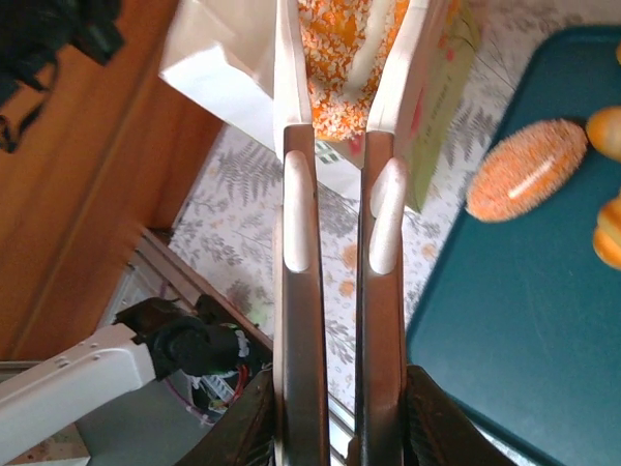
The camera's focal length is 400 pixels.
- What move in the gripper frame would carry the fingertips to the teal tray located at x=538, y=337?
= 179 millimeters right; 151 millimeters down; 207 millimeters forward
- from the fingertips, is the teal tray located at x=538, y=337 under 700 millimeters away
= Yep
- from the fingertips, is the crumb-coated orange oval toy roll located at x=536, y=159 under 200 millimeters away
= Nope
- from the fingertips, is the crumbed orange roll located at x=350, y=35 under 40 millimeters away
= Nope
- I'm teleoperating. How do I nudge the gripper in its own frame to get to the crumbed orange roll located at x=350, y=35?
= 4 millimeters right; 76 millimeters up; 72 millimeters forward
